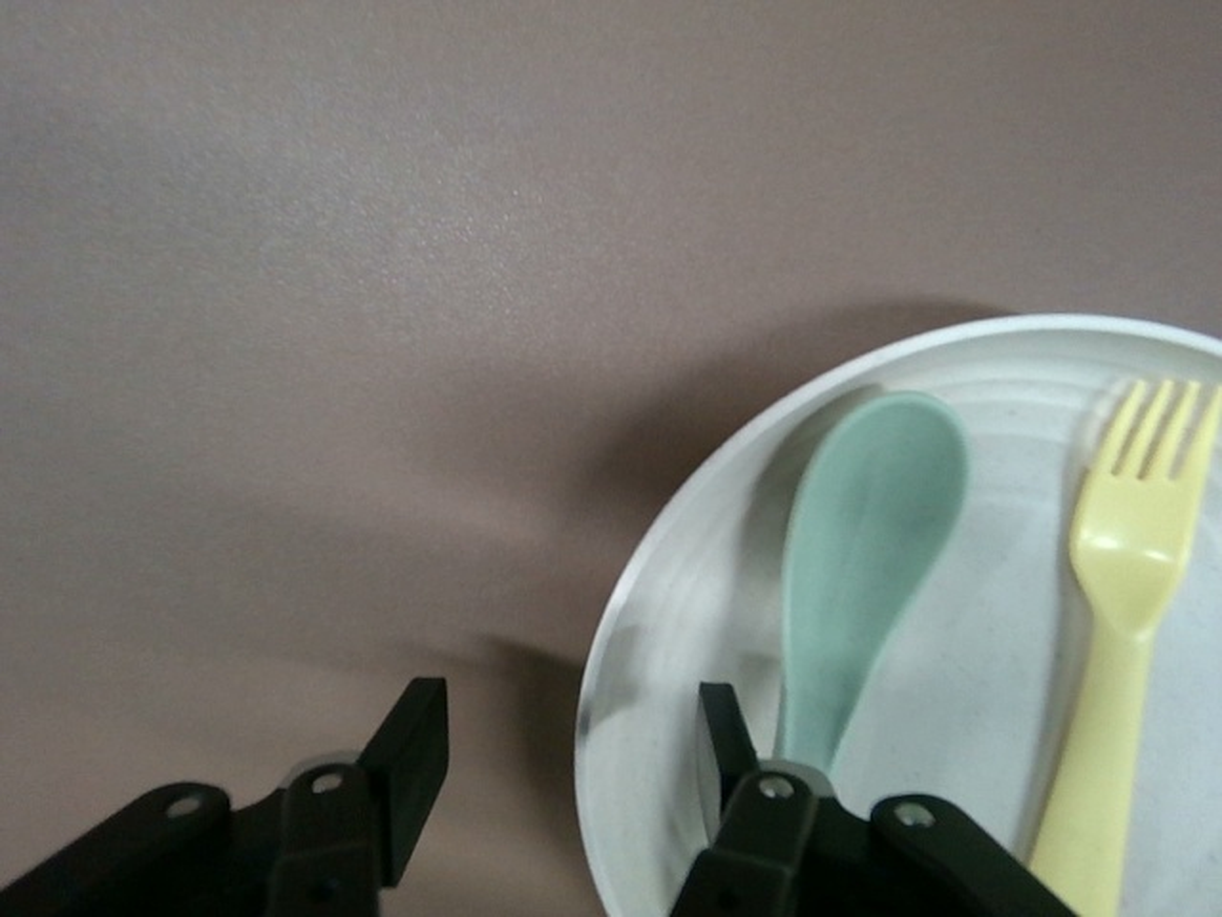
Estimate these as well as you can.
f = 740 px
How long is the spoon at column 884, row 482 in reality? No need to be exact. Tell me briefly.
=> It's 7 cm long.
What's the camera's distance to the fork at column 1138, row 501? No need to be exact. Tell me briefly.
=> About 17 cm from the camera.
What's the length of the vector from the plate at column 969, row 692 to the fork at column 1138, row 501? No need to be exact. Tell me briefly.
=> About 6 cm, straight-line.
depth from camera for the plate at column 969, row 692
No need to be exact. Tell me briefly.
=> Roughly 19 cm from the viewpoint.
